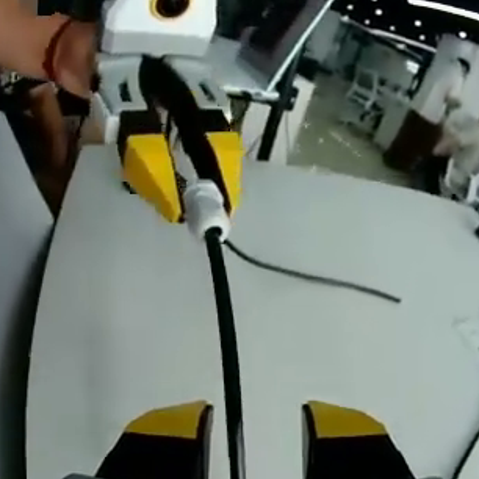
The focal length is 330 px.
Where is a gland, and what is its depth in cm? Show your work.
Position in the image: (208, 218)
Edge pixels: (185, 210), (224, 210)
Size in pixels = 224 - 185 = 39 px
Real size ~ 1.9 cm
Distance = focal length * real size / size in pixels = 330 * 1.9 / 39 = 16.1 cm
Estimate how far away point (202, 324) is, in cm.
33.8
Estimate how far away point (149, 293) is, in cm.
34.9
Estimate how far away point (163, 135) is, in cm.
16.6
